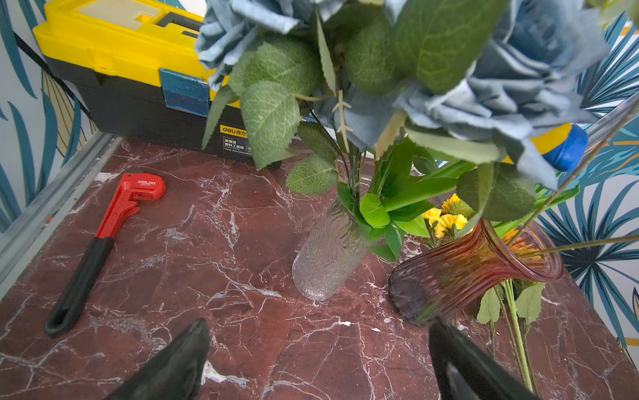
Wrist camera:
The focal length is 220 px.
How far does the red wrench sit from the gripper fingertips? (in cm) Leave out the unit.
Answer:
38.7
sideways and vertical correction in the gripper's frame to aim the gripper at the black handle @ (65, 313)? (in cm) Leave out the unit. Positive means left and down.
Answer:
(28.6, 13.3)
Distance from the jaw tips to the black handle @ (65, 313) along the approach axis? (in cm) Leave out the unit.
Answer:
10.9
